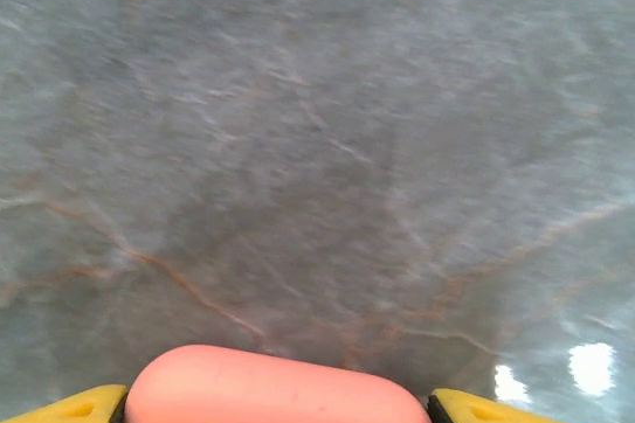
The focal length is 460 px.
the pink case near (280, 408) up/down from approach axis (gripper frame): 1.4 cm up
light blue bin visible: No
